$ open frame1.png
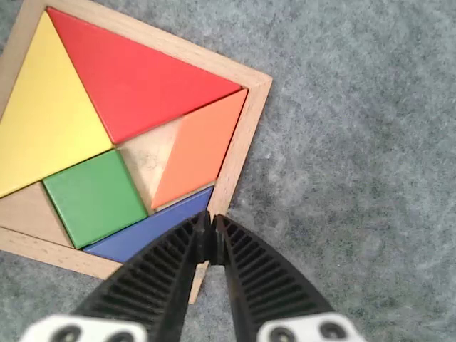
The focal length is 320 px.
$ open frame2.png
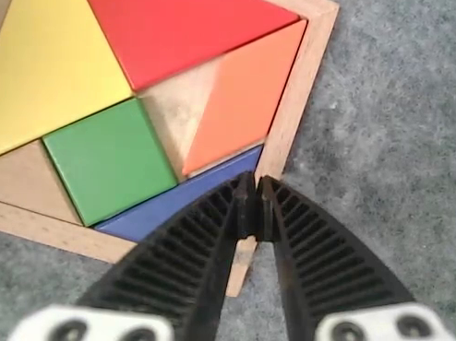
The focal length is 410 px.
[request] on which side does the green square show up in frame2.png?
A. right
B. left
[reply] B
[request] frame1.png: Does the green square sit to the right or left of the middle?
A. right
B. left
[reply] B
